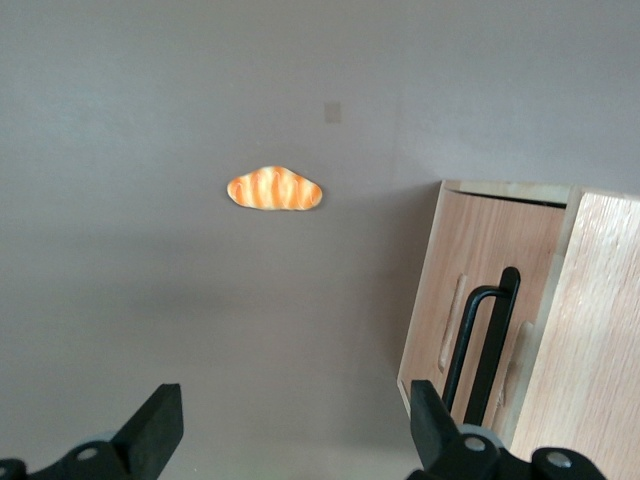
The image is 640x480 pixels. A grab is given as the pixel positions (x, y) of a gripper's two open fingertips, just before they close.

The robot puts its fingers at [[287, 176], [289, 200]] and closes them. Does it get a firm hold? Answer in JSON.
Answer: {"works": false, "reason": "too_narrow"}

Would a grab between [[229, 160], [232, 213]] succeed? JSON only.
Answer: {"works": false, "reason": "off_balance"}

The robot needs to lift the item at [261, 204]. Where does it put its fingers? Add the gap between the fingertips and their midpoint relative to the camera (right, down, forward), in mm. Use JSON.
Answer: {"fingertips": [[275, 161], [275, 214]], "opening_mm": 79, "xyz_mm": [-71, -86, 576]}

